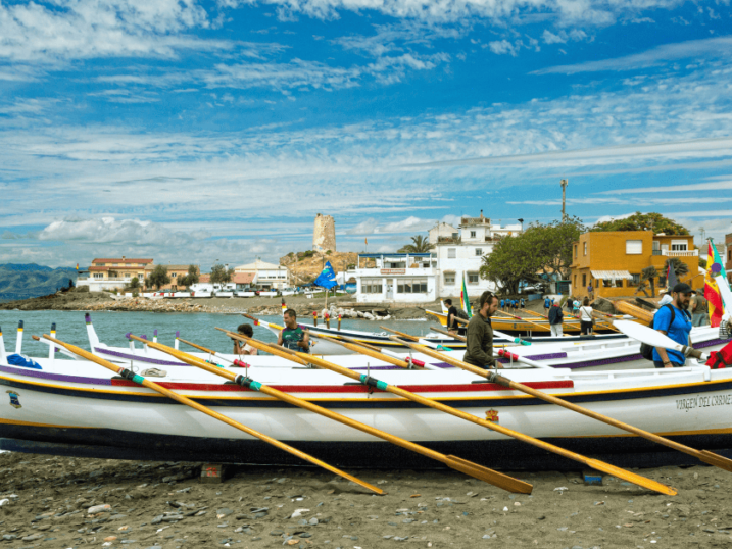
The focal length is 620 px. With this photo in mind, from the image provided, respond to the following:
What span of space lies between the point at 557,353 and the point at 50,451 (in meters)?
8.43

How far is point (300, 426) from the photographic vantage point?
287 inches

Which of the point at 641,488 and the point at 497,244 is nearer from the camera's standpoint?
the point at 641,488

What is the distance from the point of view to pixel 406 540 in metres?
5.52

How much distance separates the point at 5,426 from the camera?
7867 mm

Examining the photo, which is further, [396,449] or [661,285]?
[661,285]

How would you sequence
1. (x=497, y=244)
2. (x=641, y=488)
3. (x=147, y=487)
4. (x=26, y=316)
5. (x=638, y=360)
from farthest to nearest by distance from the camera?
(x=26, y=316), (x=497, y=244), (x=638, y=360), (x=147, y=487), (x=641, y=488)

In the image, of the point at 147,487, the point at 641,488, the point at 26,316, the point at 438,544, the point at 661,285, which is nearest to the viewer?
the point at 438,544

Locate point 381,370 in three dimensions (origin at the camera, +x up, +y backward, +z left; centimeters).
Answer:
(-136, -878, -22)

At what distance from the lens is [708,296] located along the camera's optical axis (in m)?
13.4

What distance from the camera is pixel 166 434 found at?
24.6 ft

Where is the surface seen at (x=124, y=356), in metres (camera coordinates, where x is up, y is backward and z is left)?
(-1.41, -10.70, 4.16)

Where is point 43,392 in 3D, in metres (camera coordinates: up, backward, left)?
(-1.44, -7.59, 3.94)

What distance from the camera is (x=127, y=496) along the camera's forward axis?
7505 mm

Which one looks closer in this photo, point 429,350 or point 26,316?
point 429,350

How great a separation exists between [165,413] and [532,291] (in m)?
57.9

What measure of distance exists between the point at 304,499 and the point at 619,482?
138 inches

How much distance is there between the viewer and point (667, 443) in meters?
6.55

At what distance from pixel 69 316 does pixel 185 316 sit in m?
14.2

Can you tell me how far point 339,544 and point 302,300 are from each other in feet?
241

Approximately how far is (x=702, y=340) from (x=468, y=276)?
2072 inches

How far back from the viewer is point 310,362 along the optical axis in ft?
25.9

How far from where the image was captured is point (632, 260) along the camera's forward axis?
48.4m
